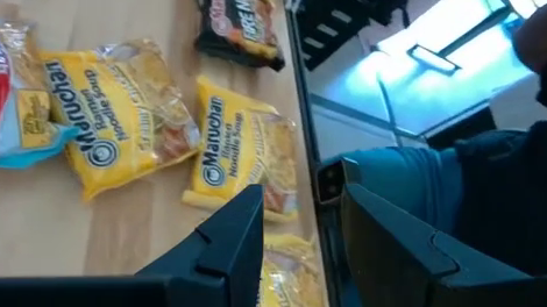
Operator: Depth comparison between the point at <246, 48> and the point at <244, 128>: which is farther? Use a full sentence.
Robot: From the camera's viewpoint, the farther of the point at <246, 48> and the point at <244, 128> is the point at <246, 48>.
Operator: State how much farther from the camera the point at <229, 44> is than the point at <92, 115>. Use a full sentence.
Robot: The additional distance from the camera to the point at <229, 44>, beyond the point at <92, 115>, is 14.4 cm.
Operator: How far is the point at <92, 115> to the point at <92, 192>? Use a full sentence.
Robot: The point at <92, 115> and the point at <92, 192> sit about 6.2 cm from each other.
Operator: Distance, the point at <57, 272> to the point at <229, 44>? Use a full sentence.
Robot: The point at <57, 272> and the point at <229, 44> sit about 29.4 cm from each other.
Operator: Guess how far the point at <92, 192> is from the lens. Tell me briefly.
Robot: The depth of the point at <92, 192> is 28.2 cm.
Operator: What distance is there between the point at <246, 48> and the point at <44, 242>? Reply in plain English.
Robot: Straight-line distance, the point at <246, 48> to the point at <44, 242>: 29.6 cm.
Operator: How far off is the point at <57, 272> from whoever took this picture? Use a full sentence.
Robot: The estimated depth of the point at <57, 272> from the camera is 26.3 cm.
